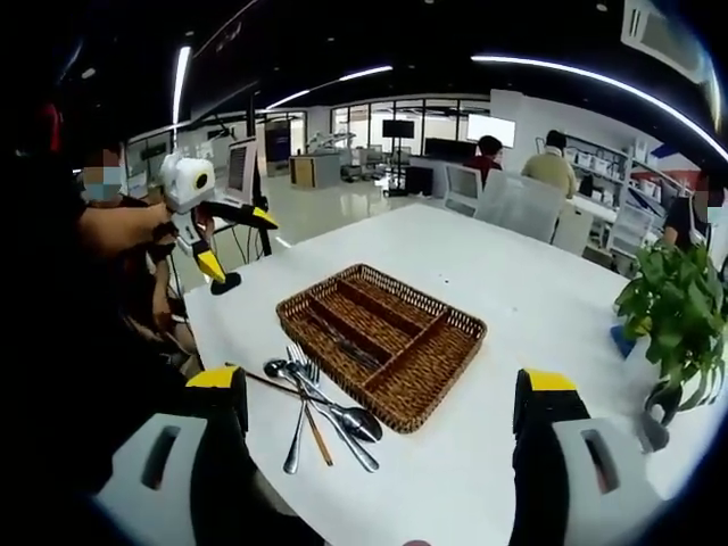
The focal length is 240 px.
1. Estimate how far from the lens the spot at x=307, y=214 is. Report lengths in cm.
358.4 centimetres
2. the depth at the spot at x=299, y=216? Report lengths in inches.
137.9 inches
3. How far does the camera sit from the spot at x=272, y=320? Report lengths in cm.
49.0 centimetres
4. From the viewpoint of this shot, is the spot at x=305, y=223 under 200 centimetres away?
no
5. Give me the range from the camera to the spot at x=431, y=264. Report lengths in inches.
28.1 inches
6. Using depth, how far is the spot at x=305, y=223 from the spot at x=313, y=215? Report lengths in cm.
33.1 centimetres
